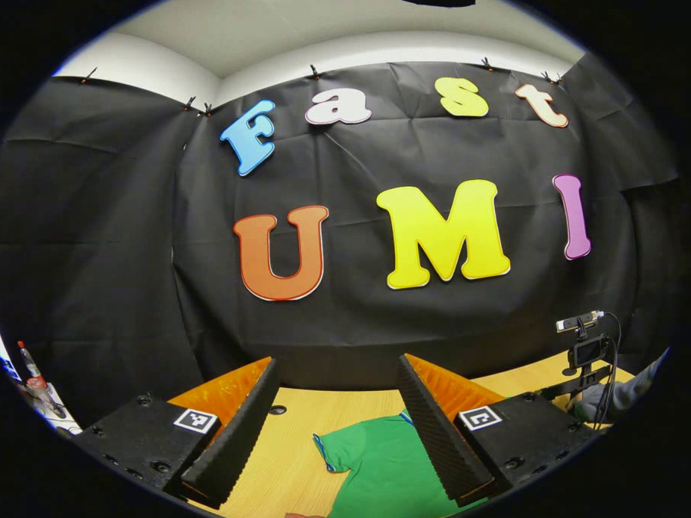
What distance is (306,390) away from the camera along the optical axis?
0.592m

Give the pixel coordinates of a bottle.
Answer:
[30,367]

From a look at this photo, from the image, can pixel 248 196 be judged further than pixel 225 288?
Yes

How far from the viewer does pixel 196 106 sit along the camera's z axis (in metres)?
0.825

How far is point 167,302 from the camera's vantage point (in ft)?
2.032

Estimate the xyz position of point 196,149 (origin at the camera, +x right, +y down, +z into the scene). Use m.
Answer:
(-0.625, -0.529, 0.781)

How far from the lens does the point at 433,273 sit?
1.893 ft

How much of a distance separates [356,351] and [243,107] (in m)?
1.194

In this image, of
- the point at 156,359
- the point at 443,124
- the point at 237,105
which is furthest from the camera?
the point at 237,105

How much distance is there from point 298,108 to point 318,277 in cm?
75.7

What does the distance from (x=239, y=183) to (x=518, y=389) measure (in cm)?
112.9

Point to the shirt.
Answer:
(387, 472)

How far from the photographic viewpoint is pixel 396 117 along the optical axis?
70.0 centimetres

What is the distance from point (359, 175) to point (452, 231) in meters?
0.322

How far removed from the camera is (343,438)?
37.1 cm

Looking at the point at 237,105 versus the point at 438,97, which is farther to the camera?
the point at 237,105

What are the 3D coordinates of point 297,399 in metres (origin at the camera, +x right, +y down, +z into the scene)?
(-0.126, 0.430, 0.541)

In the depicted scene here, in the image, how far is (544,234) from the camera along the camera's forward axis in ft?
1.582

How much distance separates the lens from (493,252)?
0.541 metres
